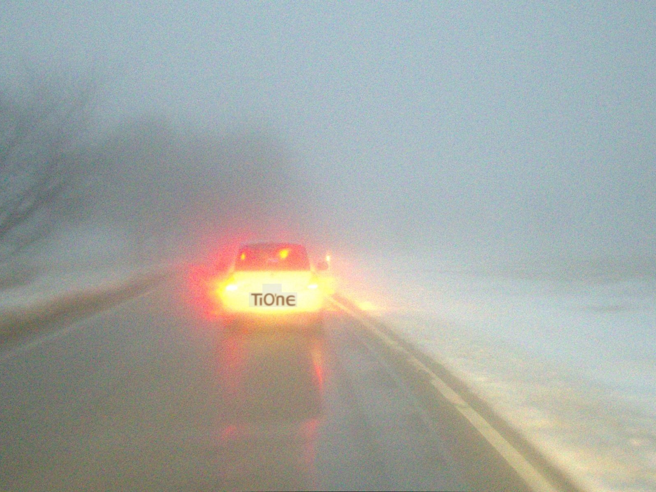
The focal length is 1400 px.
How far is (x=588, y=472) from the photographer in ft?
28.2

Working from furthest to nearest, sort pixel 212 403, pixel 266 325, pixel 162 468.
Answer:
pixel 266 325 → pixel 212 403 → pixel 162 468

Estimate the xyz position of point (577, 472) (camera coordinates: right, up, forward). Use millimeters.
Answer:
(1560, -1410, 8783)

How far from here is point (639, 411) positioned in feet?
41.2

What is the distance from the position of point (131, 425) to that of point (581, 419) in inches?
145

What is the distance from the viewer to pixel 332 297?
20953mm

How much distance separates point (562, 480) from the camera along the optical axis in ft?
28.0

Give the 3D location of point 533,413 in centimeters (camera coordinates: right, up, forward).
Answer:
(165, -134, 1132)

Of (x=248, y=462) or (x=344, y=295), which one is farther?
(x=344, y=295)

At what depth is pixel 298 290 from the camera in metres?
20.9

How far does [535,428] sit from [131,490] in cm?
366

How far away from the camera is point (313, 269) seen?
68.4ft

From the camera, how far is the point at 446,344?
62.4 ft

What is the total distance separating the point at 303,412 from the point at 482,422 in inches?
62.3

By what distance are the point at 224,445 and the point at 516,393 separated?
3889 mm

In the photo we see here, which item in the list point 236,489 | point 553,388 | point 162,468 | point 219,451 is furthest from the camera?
point 553,388

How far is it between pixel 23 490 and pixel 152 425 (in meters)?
2.77

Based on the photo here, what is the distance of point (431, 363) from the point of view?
16143mm

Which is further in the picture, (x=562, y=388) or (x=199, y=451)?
(x=562, y=388)

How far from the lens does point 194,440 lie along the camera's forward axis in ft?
33.4

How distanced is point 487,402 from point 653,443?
2.48 metres

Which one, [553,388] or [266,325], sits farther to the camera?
[266,325]

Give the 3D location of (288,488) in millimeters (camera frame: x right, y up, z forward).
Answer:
(-230, -1415, 8258)
